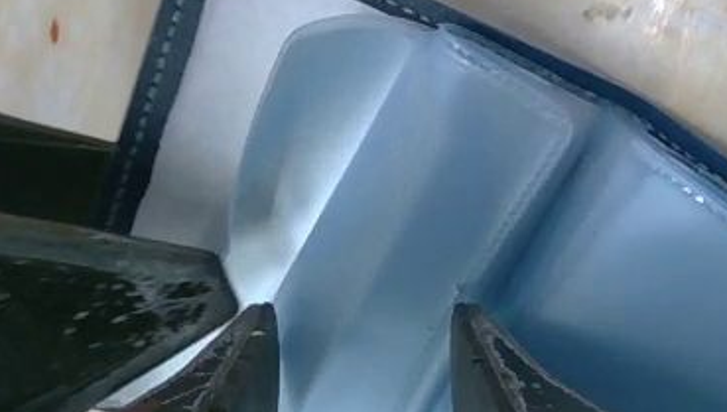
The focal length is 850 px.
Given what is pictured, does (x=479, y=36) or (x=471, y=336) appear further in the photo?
(x=479, y=36)

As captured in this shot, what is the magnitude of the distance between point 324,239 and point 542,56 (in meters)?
0.050

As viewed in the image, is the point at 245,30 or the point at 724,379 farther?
the point at 245,30

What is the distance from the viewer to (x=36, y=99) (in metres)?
0.284

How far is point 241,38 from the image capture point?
0.478ft

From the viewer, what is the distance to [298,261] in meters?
0.149

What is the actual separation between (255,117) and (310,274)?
0.029 m

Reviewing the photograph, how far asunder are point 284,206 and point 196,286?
20 mm

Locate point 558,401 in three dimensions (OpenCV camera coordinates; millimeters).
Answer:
(23, 23, 99)

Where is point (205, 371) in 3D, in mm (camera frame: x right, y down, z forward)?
(-20, 21, 109)

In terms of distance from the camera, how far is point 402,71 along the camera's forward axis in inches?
5.38

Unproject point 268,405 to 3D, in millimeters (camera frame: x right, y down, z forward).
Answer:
(-14, 29, 126)

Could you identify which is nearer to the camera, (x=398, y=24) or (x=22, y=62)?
(x=398, y=24)

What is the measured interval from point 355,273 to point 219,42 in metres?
0.046

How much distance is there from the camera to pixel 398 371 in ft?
0.489

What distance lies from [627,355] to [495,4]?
6.9cm

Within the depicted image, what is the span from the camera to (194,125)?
152 millimetres

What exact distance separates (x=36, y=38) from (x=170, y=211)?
6.10 inches

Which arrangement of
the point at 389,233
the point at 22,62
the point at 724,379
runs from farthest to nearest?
the point at 22,62
the point at 389,233
the point at 724,379

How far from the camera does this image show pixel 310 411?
155 millimetres

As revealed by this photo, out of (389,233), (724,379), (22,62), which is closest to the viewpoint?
(724,379)

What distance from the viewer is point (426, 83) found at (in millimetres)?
135

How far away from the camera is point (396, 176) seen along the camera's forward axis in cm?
13.9
